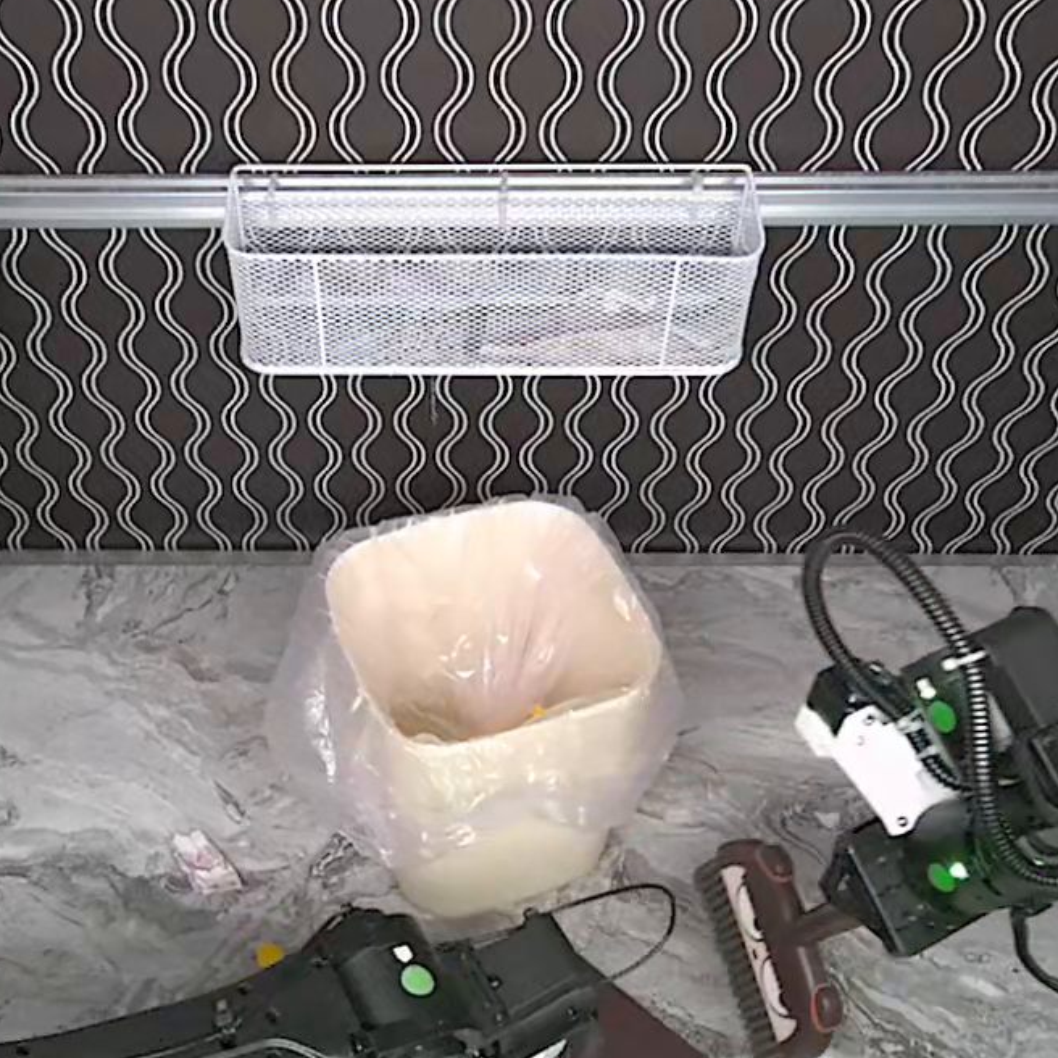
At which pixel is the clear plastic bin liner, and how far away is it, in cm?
(484, 692), 96.1 cm
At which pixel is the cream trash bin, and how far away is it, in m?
(502, 658), 0.950 m
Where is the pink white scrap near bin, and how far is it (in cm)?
(207, 866), 99.7 cm
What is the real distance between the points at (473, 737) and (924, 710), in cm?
30.0
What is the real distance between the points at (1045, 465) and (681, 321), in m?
0.500
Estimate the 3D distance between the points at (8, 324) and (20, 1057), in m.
0.794
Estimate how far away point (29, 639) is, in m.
1.165
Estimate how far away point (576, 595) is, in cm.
86.0
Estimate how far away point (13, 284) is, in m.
1.036
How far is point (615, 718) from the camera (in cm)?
78.9
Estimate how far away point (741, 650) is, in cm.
116.5
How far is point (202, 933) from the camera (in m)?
0.972
